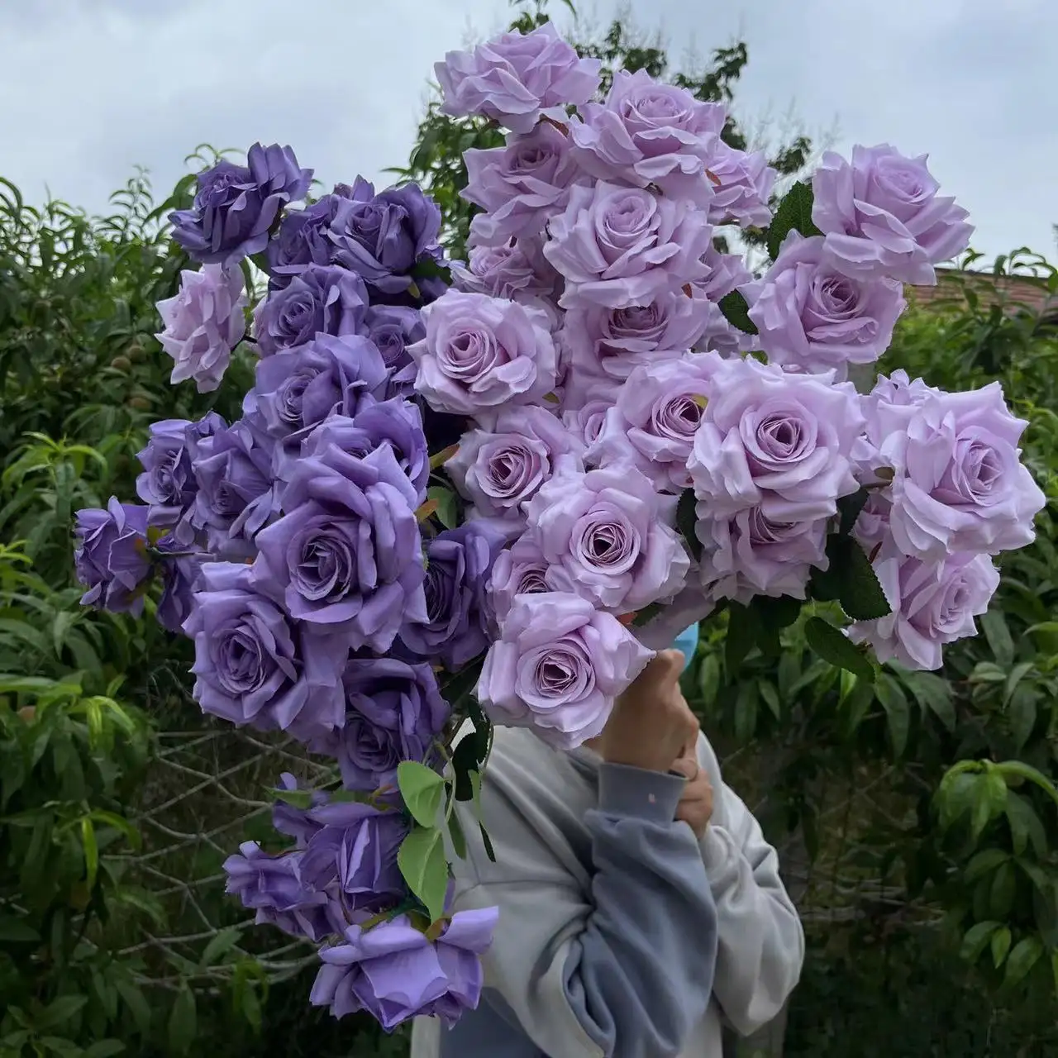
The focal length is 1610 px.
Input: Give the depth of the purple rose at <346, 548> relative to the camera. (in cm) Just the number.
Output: 107.3
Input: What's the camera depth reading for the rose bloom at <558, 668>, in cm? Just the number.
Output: 109.7
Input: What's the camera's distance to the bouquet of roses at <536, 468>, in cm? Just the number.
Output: 119.1
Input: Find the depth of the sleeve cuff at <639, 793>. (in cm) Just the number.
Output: 164.1
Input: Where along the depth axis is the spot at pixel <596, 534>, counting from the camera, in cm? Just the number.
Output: 111.3
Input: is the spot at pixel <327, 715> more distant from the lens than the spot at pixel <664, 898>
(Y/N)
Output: N
